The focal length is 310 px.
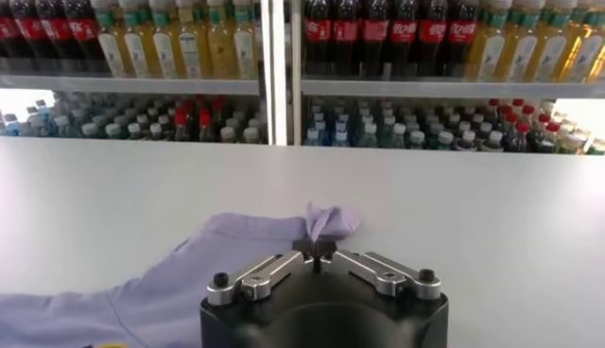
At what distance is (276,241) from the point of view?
0.25m

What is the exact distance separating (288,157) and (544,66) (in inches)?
31.61

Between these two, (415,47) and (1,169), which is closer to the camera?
(1,169)

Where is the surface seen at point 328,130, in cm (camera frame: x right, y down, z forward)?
(6.9, -14.7, 98.3)

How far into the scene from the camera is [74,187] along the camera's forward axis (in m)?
0.28

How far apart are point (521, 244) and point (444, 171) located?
0.10 meters

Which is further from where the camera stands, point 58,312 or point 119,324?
point 119,324

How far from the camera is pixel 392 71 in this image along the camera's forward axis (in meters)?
0.82

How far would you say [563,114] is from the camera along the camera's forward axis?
3.334 feet

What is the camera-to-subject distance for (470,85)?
78.9cm

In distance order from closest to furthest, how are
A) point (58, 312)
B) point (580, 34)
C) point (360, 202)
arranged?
point (58, 312), point (360, 202), point (580, 34)

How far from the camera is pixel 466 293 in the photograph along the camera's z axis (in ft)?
0.62

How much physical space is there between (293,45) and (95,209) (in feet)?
2.00

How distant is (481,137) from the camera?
3.024 feet

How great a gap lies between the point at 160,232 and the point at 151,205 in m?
0.04

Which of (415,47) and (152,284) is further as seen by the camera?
(415,47)

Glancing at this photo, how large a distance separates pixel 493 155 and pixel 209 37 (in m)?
0.74

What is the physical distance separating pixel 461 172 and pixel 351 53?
0.59 meters

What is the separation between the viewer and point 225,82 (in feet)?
2.71

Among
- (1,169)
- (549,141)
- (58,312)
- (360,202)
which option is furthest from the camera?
(549,141)

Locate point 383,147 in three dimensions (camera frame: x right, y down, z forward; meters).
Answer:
(0.224, -0.087, 0.914)

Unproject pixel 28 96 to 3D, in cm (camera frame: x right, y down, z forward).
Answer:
(-102.4, -29.8, 114.7)

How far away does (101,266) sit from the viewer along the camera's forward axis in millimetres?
207
